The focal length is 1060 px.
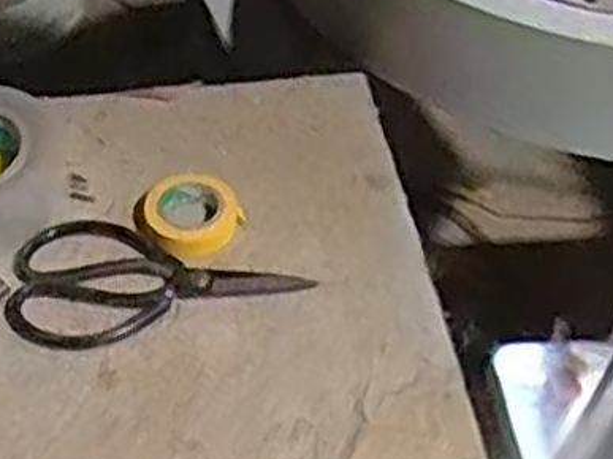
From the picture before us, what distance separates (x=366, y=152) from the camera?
75.4 cm

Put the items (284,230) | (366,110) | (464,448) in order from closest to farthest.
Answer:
(464,448) → (284,230) → (366,110)

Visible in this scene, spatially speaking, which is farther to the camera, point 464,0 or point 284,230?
point 464,0

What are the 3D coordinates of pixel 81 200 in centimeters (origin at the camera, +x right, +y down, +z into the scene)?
(-15.4, -2.0, 71.7)

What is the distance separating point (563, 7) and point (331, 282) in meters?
0.319

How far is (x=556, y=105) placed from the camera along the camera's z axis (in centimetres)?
84.8

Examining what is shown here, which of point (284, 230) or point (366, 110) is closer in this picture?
point (284, 230)

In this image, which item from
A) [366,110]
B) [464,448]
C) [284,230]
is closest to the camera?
[464,448]

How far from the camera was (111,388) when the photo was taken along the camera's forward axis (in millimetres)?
628

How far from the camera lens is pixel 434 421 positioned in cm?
61.9

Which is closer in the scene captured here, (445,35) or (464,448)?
(464,448)

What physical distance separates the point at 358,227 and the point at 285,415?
0.153 meters

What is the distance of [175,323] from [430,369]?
0.159 metres

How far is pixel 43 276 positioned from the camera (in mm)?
670

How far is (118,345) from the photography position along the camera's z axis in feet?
2.124

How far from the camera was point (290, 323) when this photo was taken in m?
0.662

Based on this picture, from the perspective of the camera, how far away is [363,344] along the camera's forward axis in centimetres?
65.5

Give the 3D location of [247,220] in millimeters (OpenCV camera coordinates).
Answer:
(-39, -6, 711)

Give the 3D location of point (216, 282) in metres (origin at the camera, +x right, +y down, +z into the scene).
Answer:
(-0.057, 0.034, 0.670)

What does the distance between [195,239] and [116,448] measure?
163 mm

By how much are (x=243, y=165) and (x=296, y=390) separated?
185 millimetres

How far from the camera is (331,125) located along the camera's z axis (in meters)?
0.773
